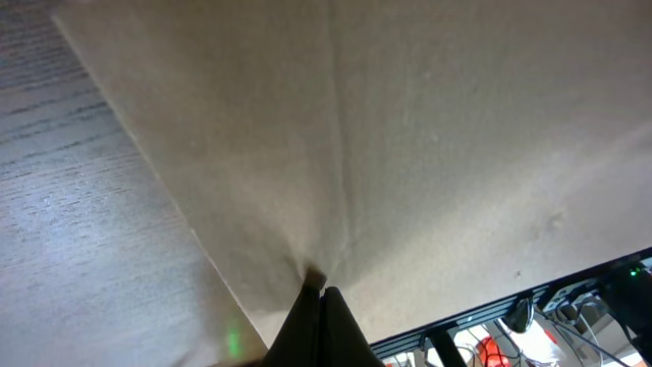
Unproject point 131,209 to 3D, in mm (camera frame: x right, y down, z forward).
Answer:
(-107, 14, 180)

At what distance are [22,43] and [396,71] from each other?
5.92 inches

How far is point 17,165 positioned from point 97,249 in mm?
65

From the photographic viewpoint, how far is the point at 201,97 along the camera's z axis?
149mm

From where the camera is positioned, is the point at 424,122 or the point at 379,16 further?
the point at 424,122

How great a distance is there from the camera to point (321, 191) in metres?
0.196

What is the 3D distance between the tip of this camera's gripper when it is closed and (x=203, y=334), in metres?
0.244

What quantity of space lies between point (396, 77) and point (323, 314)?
0.126 metres

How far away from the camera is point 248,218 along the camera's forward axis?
19.9 centimetres

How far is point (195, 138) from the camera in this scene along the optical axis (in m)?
0.161

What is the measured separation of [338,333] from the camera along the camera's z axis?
66mm

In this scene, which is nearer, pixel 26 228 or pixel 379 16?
pixel 379 16

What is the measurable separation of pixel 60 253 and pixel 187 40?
0.482 ft

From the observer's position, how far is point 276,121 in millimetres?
164

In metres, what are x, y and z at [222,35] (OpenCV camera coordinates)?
(-0.043, -0.061, 0.134)

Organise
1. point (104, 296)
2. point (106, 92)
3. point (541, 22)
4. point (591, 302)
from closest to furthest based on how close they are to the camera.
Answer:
point (106, 92) → point (541, 22) → point (104, 296) → point (591, 302)

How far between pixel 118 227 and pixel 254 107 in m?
0.107

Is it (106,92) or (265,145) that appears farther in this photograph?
(265,145)

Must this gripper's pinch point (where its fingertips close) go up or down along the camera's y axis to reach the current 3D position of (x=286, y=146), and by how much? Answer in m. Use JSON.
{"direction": "up", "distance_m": 0.054}

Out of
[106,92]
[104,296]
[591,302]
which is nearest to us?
[106,92]

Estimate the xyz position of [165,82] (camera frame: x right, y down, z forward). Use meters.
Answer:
(-0.070, -0.044, 0.141)

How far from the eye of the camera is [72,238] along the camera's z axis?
0.596 feet

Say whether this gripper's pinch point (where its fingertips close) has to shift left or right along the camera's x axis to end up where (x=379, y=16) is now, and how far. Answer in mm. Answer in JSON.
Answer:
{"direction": "right", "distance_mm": 24}

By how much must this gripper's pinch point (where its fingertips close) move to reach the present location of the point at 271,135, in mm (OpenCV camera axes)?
(-28, -59, 72)

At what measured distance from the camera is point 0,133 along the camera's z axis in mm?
136

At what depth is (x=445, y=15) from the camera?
150 millimetres

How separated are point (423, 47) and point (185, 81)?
11.0 cm
